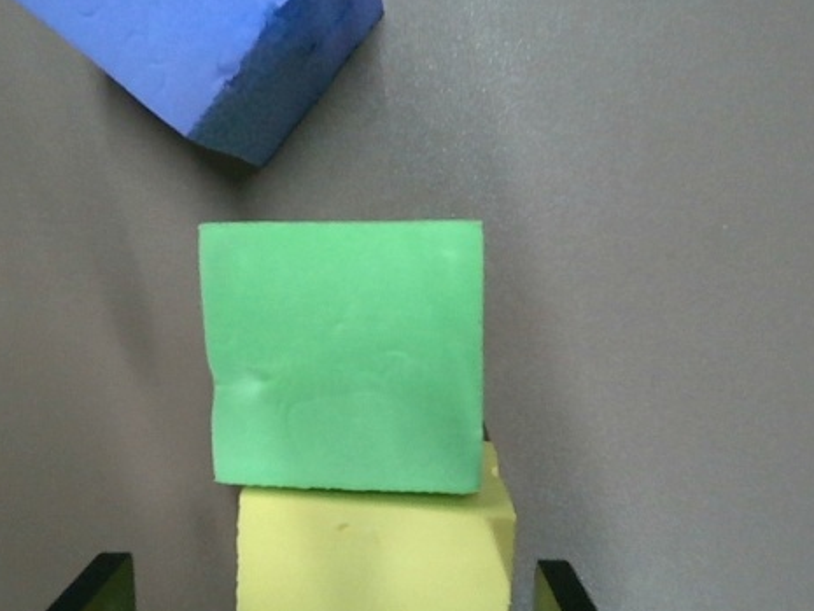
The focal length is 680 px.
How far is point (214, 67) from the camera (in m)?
0.141
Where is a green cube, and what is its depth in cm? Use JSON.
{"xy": [343, 328], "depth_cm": 14.5}
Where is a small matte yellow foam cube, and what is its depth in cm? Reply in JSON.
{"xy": [370, 592], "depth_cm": 15.5}
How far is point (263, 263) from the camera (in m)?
0.144
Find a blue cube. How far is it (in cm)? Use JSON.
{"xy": [223, 14], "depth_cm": 13.9}
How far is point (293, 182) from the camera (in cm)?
20.1
